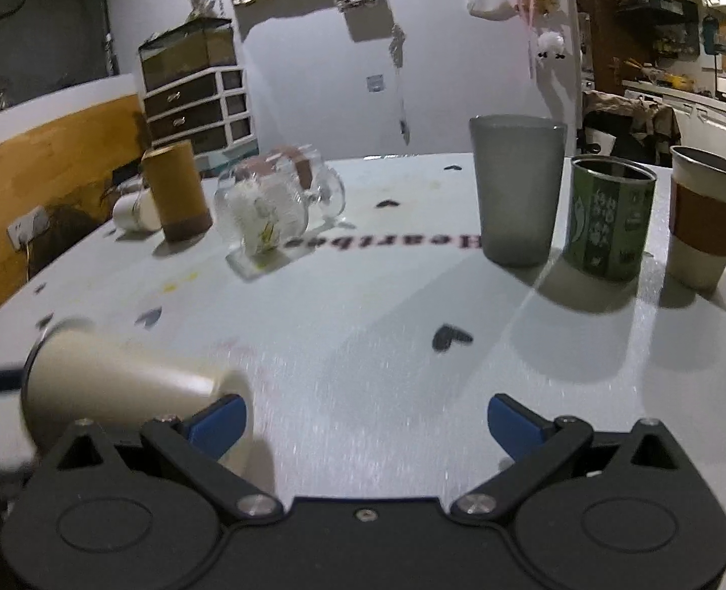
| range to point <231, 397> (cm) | 13.0 |
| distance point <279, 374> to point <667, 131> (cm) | 145.8 |
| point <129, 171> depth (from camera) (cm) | 124.3 |
